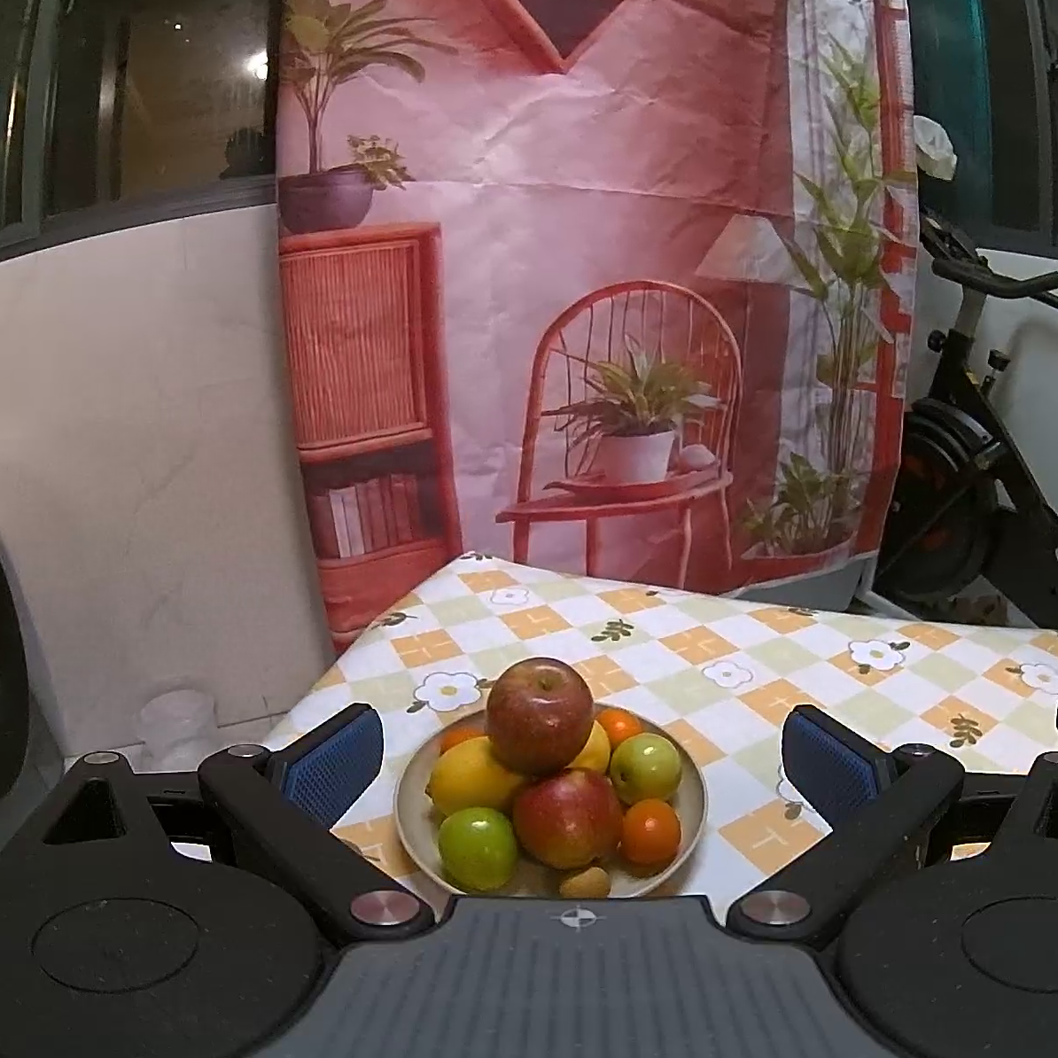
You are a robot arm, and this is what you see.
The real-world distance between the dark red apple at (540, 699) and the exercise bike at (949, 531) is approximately 1.40 m.
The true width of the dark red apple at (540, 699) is 0.06 m.
